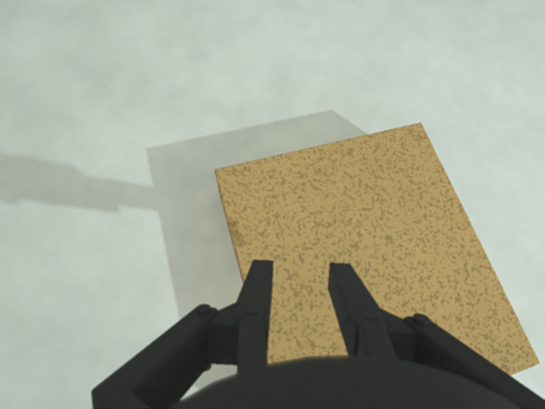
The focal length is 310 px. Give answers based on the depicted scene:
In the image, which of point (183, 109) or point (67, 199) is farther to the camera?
point (183, 109)

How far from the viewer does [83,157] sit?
24.0cm

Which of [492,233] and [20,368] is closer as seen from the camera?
[20,368]

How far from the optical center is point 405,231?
7.75 inches

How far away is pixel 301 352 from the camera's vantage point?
16.9 cm

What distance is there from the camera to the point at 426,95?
0.290 m

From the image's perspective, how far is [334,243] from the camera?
7.49 inches

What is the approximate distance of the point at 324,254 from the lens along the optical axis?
18.7 cm

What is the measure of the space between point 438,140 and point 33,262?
332 mm

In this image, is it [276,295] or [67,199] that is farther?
[67,199]

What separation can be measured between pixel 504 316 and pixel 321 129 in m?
0.183

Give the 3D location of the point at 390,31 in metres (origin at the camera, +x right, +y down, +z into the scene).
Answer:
(0.118, -0.174, 0.311)

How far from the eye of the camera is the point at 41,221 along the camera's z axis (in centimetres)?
22.2

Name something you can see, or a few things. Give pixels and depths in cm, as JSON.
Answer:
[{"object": "box", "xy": [372, 228], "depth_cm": 19.5}]

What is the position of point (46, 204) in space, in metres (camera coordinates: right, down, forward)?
(-0.165, 0.000, 0.226)

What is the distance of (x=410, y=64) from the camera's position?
300 millimetres

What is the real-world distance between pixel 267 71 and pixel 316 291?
0.202 metres

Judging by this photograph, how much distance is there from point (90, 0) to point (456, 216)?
36.2 centimetres
